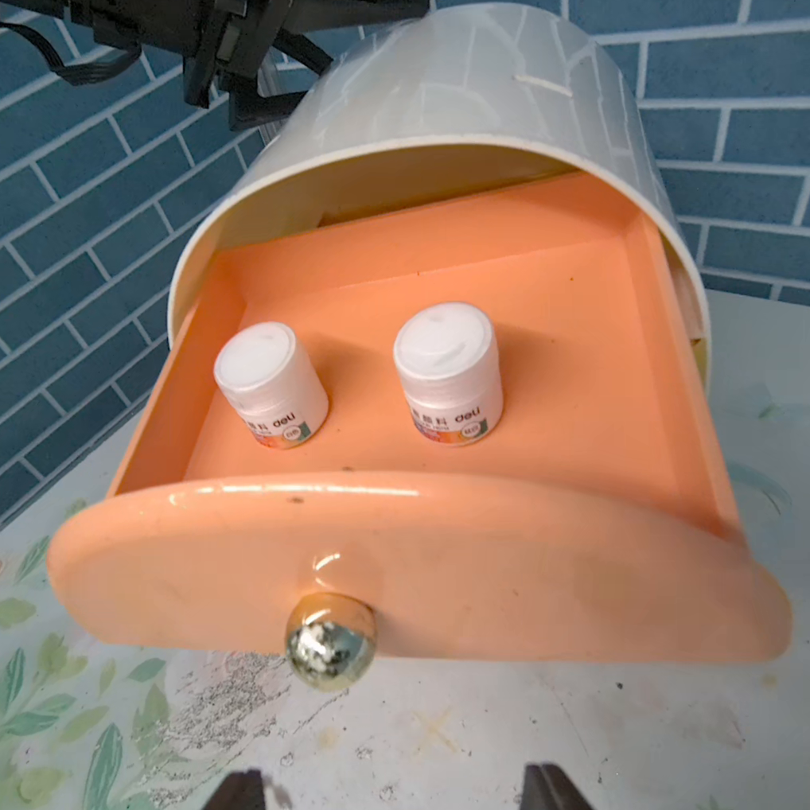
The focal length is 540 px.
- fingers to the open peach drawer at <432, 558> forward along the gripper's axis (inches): 1.2
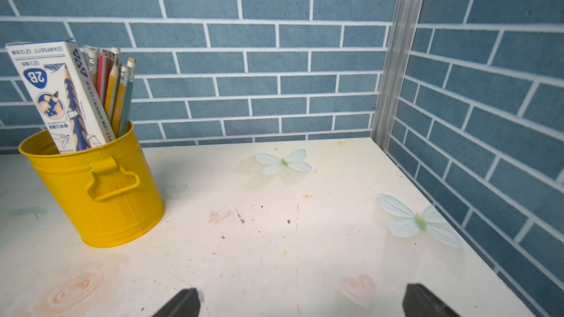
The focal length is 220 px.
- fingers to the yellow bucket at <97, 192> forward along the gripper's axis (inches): 5.2
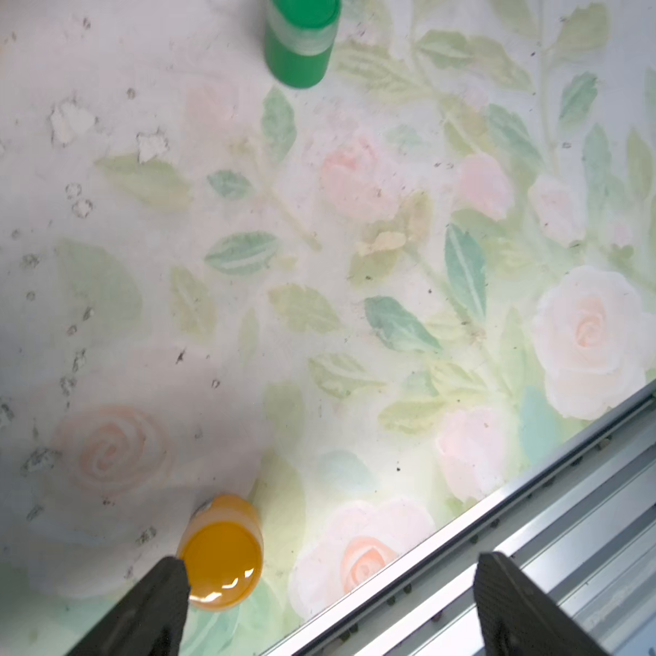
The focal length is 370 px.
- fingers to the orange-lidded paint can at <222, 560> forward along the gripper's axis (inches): 1.1
